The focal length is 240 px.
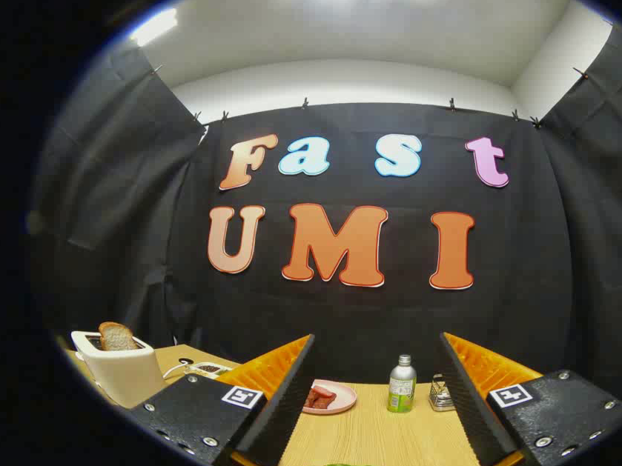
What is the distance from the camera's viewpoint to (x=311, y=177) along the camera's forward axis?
3.325 feet

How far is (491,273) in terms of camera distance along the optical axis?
0.68 metres

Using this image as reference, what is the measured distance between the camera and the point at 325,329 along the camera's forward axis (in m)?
0.81

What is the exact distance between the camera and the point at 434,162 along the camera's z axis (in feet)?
2.84

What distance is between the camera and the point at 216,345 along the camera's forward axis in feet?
3.21

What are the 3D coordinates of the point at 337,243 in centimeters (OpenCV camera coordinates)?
(9.6, 4.3, 87.8)

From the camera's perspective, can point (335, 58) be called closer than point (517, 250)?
No

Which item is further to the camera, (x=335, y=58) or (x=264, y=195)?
(x=335, y=58)

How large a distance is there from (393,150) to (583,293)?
1031mm

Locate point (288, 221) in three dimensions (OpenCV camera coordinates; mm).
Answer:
(-95, -51, 981)

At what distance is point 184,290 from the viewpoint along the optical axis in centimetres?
112.3

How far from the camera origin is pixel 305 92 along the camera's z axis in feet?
4.51

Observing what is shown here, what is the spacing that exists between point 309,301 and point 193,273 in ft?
2.14

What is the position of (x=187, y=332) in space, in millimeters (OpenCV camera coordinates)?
(-705, 574, 1082)

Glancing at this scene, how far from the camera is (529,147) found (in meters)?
0.70

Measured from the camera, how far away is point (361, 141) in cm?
99.7

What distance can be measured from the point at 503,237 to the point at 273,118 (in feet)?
4.38

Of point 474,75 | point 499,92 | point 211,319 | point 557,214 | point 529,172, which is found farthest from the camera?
point 474,75

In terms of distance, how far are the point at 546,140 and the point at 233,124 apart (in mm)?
1750

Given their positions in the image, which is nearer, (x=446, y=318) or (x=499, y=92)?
(x=446, y=318)

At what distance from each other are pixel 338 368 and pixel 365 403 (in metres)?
0.27

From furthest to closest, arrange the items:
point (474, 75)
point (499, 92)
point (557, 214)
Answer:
point (474, 75) > point (499, 92) > point (557, 214)

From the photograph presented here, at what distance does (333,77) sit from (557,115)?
1.46 meters
